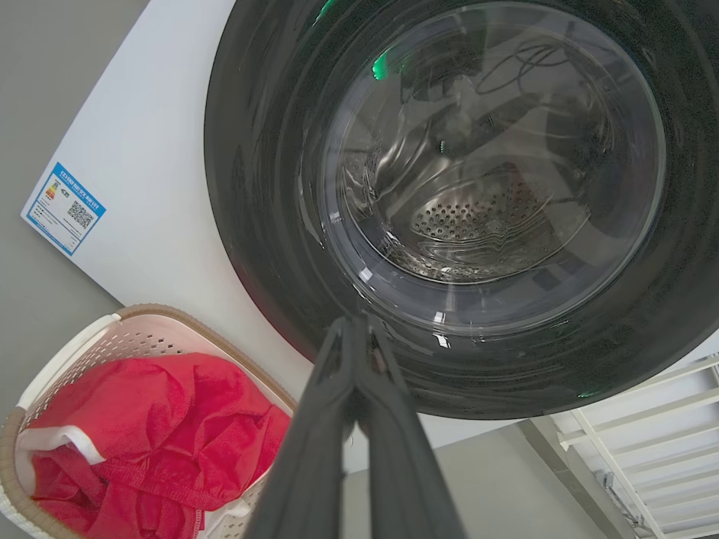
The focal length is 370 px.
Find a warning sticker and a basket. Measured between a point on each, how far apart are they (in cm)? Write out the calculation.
Warning sticker: pixel (66, 211), depth: about 39.8 cm
Basket: pixel (150, 329), depth: about 37.3 cm
Difference in the image plane: about 16.5 cm
Depth difference = 39.8 - 37.3 = 2.5 cm
Distance = sqrt(difference in the image plane^2 + depth difference^2) = sqrt(16.5^2 + 2.5^2) = 16.7 cm
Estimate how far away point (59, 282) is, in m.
0.43
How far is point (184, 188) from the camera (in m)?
0.36
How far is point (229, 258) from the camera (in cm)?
36.0
